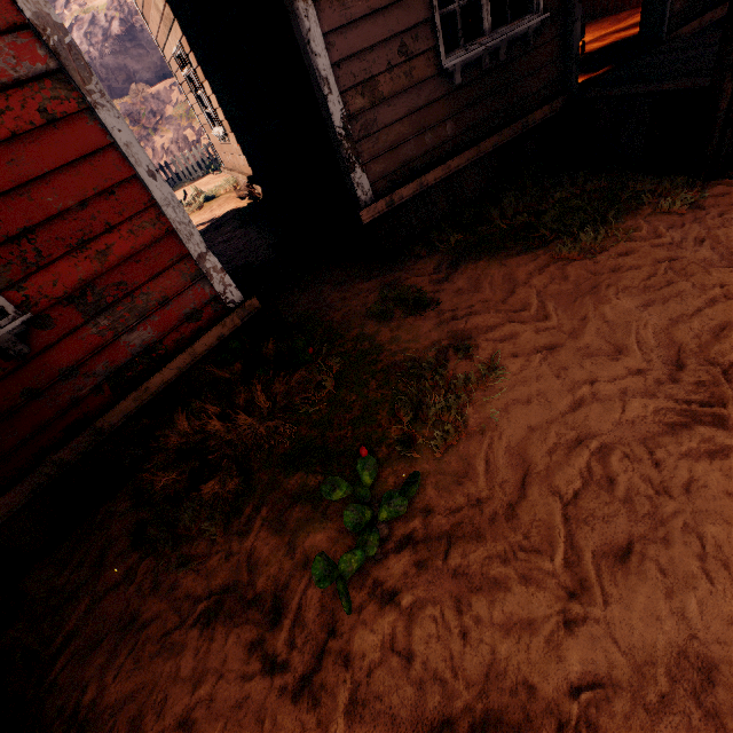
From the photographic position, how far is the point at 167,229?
9.64ft

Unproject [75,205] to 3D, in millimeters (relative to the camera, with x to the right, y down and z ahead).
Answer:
(-1985, -1096, 2496)

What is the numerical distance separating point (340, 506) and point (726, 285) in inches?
129

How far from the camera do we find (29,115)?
224cm

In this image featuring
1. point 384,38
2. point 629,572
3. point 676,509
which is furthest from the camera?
point 384,38

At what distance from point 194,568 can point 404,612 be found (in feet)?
4.76

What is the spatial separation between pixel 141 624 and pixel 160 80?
95.2 feet

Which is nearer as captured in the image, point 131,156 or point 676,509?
point 676,509

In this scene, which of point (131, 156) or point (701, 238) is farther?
point (701, 238)

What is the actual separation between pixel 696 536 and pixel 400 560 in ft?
4.85

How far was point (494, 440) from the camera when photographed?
2.38 m

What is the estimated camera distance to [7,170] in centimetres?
223

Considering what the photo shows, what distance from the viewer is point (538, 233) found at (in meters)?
3.95

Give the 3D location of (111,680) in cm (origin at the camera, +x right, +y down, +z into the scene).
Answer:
(-145, 179, 208)

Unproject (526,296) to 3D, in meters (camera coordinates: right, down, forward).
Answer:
(1.43, -0.63, 3.28)

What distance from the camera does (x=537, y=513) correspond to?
200 cm

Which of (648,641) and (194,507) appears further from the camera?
(194,507)

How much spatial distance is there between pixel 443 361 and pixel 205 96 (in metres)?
8.30

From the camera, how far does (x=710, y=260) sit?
118 inches

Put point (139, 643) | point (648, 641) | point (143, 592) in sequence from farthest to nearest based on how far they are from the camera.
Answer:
point (143, 592), point (139, 643), point (648, 641)

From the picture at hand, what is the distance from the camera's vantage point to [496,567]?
1.90 m

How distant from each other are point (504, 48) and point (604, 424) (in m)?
4.20

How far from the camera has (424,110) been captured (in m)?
3.93
